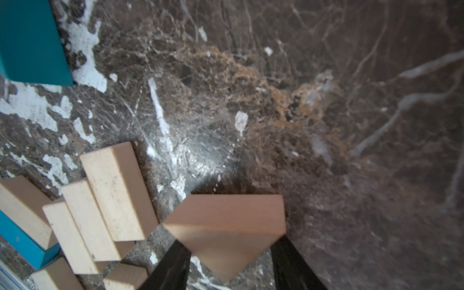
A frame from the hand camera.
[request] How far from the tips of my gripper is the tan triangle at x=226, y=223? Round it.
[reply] The gap is 3 cm.
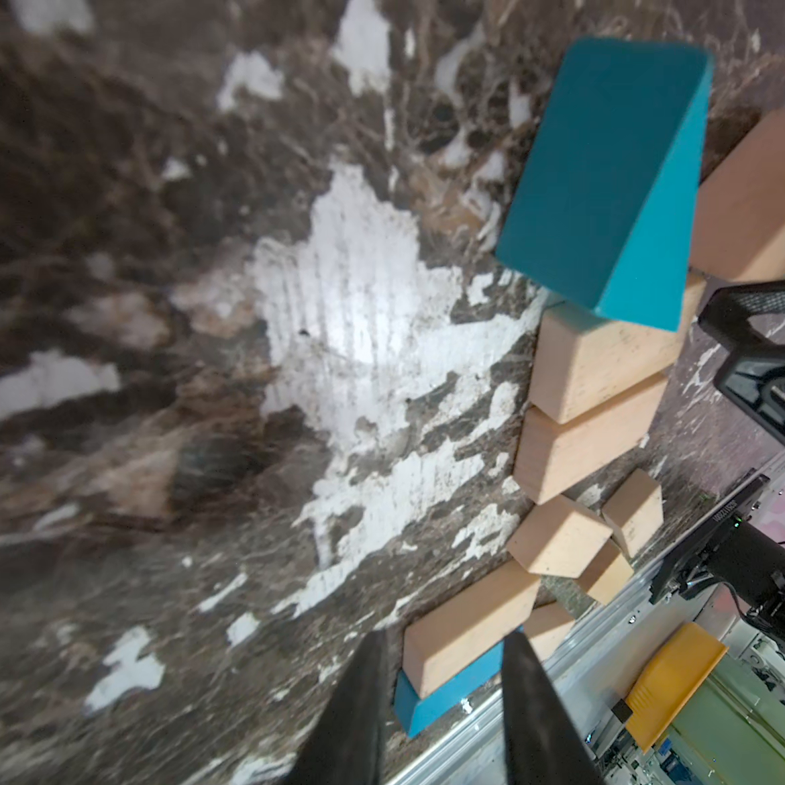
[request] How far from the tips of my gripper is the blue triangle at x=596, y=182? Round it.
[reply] The gap is 9 cm.
